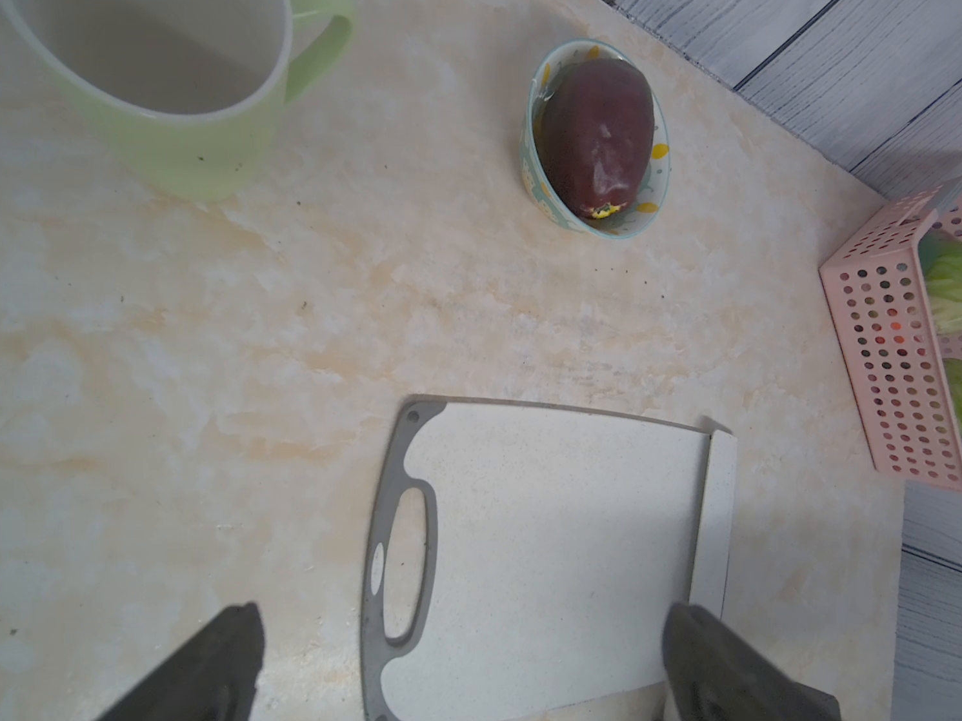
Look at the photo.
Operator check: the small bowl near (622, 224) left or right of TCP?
Right.

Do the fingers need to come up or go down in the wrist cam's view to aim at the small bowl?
Up.

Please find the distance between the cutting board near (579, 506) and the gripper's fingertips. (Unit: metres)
0.268 metres.

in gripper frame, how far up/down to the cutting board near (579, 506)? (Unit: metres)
Down by 0.156 metres.

